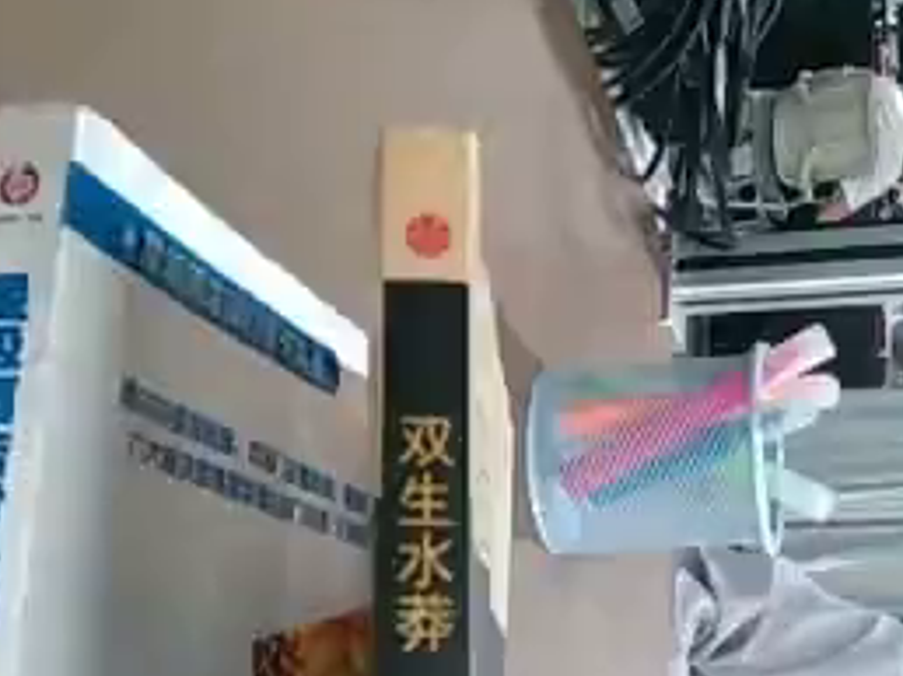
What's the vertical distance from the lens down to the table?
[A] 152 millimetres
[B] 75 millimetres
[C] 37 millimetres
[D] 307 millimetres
A
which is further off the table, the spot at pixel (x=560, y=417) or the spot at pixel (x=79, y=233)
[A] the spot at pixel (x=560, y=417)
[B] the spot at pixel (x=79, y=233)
B
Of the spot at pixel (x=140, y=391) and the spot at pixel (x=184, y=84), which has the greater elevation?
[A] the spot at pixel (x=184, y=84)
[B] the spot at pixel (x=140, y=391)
B
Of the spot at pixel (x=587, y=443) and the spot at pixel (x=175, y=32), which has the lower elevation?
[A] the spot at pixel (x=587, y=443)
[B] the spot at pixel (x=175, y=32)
B
